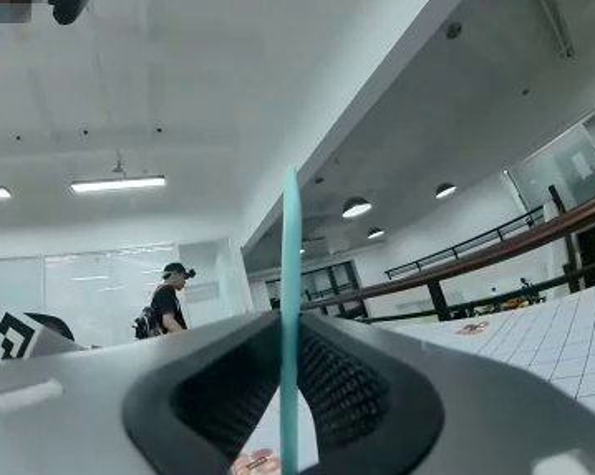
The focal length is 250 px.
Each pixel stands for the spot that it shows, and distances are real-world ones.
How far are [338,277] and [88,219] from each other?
18.846 ft

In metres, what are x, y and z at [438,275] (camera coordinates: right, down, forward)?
(0.720, 0.213, 1.210)

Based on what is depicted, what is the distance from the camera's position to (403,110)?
11.757ft

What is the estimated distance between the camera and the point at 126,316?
333.6cm

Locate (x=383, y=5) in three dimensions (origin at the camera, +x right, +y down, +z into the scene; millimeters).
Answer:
(531, -1337, 1045)

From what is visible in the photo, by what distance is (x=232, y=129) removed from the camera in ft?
11.47

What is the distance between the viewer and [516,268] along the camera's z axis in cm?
439.7

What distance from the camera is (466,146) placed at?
4838 millimetres

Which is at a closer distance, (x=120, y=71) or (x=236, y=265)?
(x=120, y=71)

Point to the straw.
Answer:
(289, 320)

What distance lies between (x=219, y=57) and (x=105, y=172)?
108.49 inches

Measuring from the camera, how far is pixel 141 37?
1.75 meters

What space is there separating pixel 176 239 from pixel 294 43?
334.5cm

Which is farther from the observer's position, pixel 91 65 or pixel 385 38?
pixel 91 65

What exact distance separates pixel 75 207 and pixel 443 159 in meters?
7.53

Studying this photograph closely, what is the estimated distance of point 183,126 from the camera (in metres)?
3.13

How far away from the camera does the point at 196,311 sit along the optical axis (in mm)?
4014
